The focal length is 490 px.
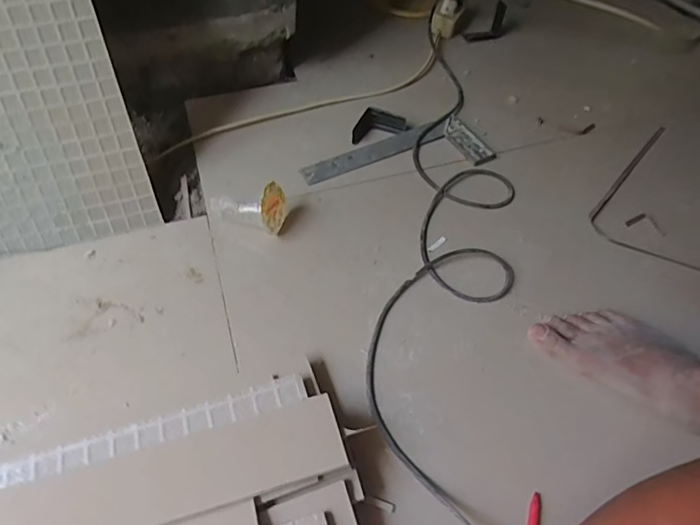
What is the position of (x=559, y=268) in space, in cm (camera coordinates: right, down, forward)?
(30.0, 0.8, 70.0)

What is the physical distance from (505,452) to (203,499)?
31.8 centimetres

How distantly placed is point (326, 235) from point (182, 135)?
34.2cm

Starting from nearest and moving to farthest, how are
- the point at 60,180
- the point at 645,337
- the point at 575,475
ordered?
the point at 575,475 → the point at 645,337 → the point at 60,180

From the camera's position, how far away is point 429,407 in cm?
56.7

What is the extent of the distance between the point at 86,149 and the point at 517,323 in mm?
642

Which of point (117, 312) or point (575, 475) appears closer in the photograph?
point (575, 475)

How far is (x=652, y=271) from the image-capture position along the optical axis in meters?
0.693

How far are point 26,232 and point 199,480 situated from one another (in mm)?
487

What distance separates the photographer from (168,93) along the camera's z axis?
891 millimetres

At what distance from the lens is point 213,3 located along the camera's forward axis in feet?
2.589

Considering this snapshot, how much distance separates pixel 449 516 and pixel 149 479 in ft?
0.976

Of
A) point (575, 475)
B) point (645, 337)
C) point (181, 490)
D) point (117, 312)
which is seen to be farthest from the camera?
point (117, 312)

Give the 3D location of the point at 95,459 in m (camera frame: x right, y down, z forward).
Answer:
(-0.253, 0.196, 0.486)

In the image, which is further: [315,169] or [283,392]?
[315,169]

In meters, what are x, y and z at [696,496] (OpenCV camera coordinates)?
(0.195, 0.132, 0.275)

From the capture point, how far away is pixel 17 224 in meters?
0.715

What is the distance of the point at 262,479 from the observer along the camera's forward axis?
0.468m

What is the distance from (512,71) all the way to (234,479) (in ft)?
3.157

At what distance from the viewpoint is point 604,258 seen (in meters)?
0.707

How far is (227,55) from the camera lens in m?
0.871

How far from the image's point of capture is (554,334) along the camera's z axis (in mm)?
605

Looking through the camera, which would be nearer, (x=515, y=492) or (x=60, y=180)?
(x=515, y=492)
